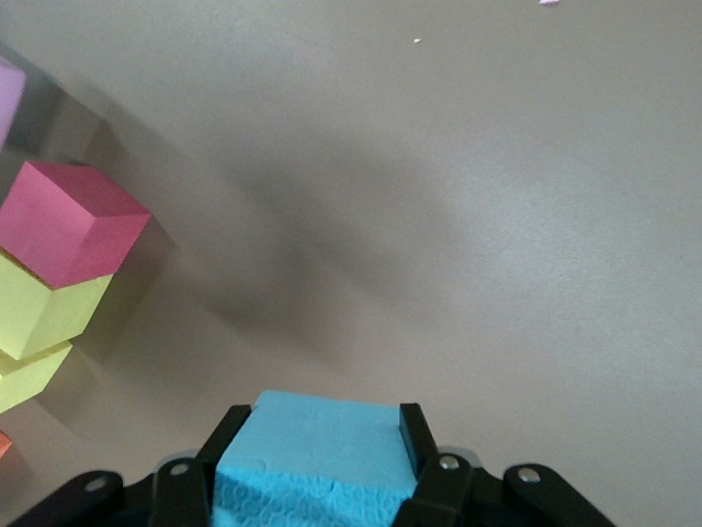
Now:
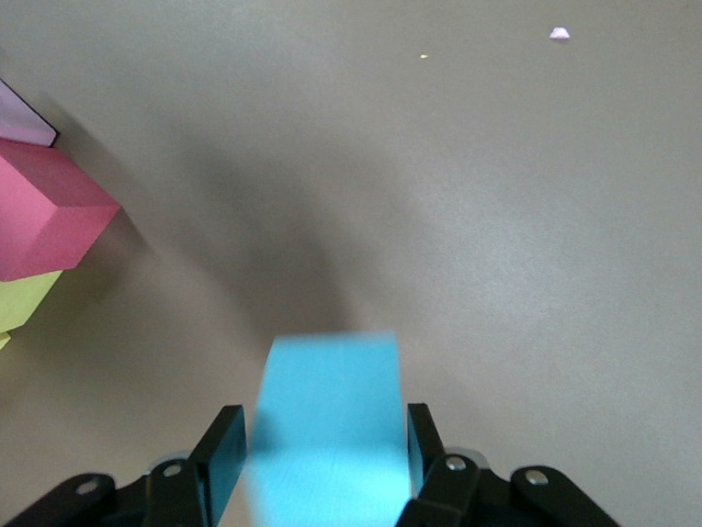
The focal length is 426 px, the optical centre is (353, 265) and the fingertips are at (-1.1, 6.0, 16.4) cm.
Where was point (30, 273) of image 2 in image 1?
[77, 280]
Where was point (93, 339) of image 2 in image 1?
[142, 341]
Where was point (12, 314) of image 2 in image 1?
[71, 323]
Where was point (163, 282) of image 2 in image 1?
[197, 285]
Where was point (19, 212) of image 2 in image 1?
[63, 224]
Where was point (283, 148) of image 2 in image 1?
[294, 147]
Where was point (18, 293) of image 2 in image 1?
[73, 304]
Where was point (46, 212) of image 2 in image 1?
[86, 223]
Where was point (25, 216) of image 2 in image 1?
[69, 228]
